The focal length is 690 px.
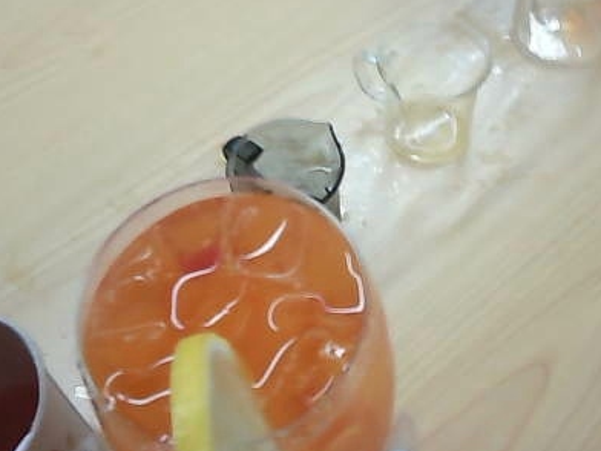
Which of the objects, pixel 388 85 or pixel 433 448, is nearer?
pixel 433 448

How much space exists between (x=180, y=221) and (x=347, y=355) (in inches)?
2.05

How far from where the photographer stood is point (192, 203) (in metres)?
0.170

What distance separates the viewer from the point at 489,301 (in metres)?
0.359

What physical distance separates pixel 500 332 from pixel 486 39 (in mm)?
205

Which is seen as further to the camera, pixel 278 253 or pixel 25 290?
pixel 25 290

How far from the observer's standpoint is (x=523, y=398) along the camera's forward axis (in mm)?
333

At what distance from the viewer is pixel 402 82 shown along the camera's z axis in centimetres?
44.2

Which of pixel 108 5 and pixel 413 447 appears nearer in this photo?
pixel 413 447

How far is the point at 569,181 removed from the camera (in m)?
0.392

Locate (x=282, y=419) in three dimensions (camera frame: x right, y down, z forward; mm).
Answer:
(-4, 41, 147)

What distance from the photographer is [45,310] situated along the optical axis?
1.251 feet

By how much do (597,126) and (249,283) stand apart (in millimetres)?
318

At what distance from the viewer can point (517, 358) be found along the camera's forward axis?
34.3 centimetres

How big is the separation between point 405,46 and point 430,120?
0.212 feet

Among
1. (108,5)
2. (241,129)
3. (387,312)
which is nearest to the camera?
(387,312)

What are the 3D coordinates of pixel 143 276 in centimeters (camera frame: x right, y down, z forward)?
(-3.7, 1.2, 16.4)

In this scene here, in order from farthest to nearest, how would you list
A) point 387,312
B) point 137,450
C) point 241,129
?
point 241,129, point 387,312, point 137,450

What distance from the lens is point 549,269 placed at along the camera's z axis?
0.366 meters

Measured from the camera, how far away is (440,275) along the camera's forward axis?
1.214 feet

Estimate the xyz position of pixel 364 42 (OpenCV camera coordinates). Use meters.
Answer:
(0.043, -0.123, 0.463)

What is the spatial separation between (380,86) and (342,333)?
1.025 feet

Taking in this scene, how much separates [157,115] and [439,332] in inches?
8.85
